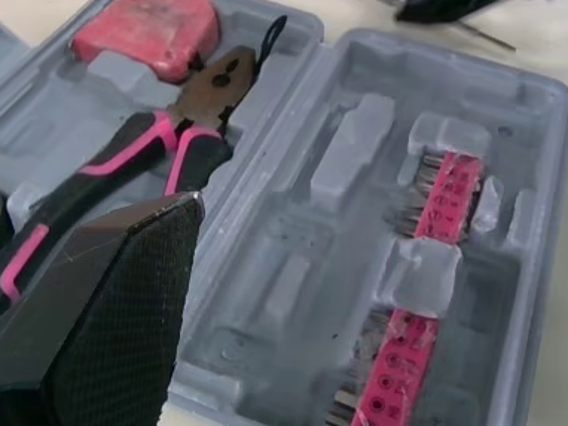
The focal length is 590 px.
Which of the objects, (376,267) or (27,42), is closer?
(376,267)

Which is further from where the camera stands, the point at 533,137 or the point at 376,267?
the point at 533,137

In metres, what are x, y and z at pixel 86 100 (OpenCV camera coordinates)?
(-0.091, -0.053, 0.280)

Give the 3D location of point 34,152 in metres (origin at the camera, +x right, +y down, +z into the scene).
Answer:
(-0.107, -0.027, 0.266)

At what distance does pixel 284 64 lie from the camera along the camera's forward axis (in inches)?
11.13

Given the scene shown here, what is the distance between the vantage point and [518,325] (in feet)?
0.66

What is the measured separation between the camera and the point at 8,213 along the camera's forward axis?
246 millimetres

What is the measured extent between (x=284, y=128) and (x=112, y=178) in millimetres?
74

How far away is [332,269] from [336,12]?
168 mm

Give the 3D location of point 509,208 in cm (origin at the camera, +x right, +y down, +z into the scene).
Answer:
(9.4, -0.2, 23.7)

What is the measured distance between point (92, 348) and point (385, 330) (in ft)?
0.50

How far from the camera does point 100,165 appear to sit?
0.25 metres

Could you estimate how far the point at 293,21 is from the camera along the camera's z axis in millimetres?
298

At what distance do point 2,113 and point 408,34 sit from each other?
0.20 meters

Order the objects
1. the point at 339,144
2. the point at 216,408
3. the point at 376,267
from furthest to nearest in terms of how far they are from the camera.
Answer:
the point at 339,144
the point at 376,267
the point at 216,408

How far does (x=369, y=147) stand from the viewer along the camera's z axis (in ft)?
0.83

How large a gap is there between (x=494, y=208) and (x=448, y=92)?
75 mm

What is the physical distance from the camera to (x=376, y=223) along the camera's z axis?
0.784 feet

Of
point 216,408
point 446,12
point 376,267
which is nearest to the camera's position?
point 216,408

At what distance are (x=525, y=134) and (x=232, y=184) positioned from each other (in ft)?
0.45

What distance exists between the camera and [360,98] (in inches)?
10.80

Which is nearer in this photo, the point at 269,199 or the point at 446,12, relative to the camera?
the point at 269,199

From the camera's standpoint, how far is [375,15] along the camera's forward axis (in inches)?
12.80
